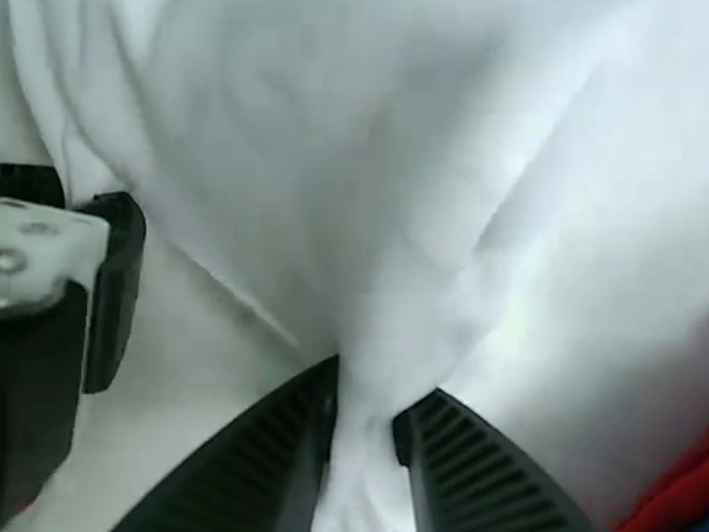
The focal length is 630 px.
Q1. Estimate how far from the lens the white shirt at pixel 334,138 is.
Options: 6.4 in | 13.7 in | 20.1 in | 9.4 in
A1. 6.4 in

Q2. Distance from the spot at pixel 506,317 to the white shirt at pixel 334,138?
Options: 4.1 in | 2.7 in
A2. 2.7 in

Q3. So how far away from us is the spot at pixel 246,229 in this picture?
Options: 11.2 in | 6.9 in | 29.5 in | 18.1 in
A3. 6.9 in

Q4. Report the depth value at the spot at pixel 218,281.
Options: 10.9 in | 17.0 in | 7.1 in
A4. 7.1 in

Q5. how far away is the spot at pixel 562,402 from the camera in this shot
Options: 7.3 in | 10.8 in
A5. 7.3 in

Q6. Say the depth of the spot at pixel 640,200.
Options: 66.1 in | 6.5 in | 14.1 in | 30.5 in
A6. 6.5 in

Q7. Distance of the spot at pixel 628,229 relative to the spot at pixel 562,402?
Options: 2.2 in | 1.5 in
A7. 2.2 in

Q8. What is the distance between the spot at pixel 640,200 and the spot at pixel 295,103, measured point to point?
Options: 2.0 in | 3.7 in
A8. 3.7 in

